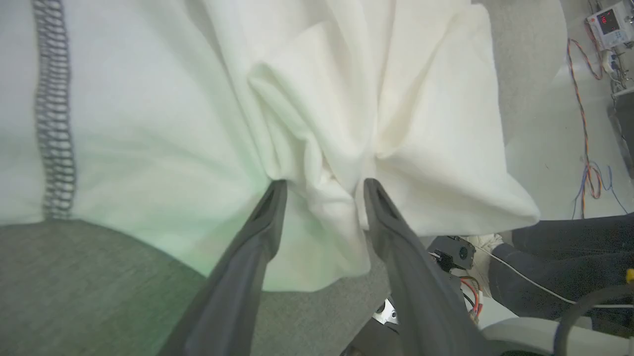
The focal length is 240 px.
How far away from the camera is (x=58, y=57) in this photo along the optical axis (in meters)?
0.080

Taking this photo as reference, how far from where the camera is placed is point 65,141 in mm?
80

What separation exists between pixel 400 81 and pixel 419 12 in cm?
5.4

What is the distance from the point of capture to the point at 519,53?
251 millimetres

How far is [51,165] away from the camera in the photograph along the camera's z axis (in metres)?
0.078

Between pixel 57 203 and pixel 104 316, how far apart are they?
42mm

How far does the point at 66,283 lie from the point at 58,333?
17 mm

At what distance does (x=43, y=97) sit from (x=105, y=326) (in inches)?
3.20

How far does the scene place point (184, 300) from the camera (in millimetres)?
92

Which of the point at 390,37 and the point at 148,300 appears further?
the point at 390,37

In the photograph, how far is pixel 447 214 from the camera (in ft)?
0.445

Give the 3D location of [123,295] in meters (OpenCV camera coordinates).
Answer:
(-0.068, 0.045, 0.083)

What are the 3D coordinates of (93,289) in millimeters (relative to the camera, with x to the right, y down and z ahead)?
(-75, 42, 79)

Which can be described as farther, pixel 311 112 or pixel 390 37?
pixel 390 37

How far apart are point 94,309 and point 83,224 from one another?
0.030 m

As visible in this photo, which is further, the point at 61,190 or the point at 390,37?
the point at 390,37

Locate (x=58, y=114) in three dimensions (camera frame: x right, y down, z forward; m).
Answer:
(-0.088, -0.018, 0.079)

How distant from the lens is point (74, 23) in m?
0.081

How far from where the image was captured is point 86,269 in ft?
0.257

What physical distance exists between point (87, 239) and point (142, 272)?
21 mm

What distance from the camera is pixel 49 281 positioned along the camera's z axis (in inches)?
2.90
